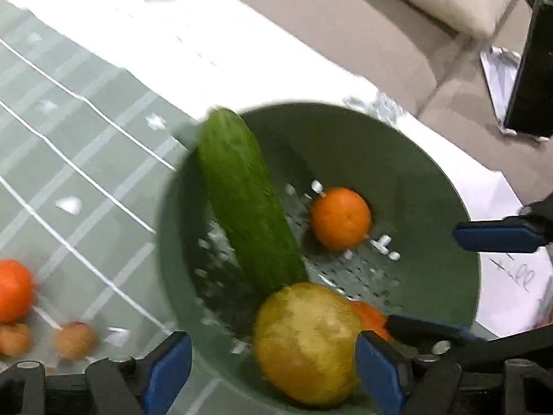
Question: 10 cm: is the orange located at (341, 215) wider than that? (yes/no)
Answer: No

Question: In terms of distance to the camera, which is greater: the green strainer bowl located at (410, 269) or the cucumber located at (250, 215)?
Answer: The green strainer bowl

